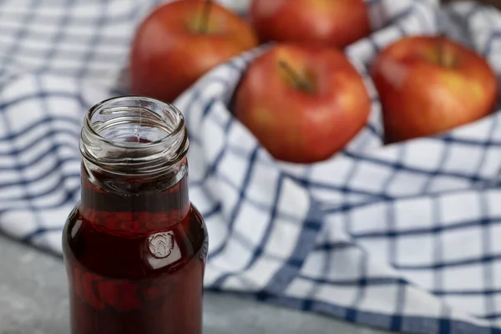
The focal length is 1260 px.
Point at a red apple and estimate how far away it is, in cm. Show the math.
Location: (302, 101)
Opposite edges: (235, 94), (369, 109)
Span in pixels = sqrt((369 - 235)**2 + (109 - 94)**2) = 135 px
True span ~ 7.7 cm
Distance = focal length * true span / span in pixels = 1260 * 7.7 / 135 = 71.9 cm
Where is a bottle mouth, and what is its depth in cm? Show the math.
Location: (134, 135)
Opposite edges: (81, 134), (187, 136)
Span in pixels = sqrt((187 - 81)**2 + (136 - 134)**2) = 106 px
True span ~ 4.3 cm
Distance = focal length * true span / span in pixels = 1260 * 4.3 / 106 = 51.1 cm
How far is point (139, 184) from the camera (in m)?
0.509
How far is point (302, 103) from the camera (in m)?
0.710
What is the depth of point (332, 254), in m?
0.673
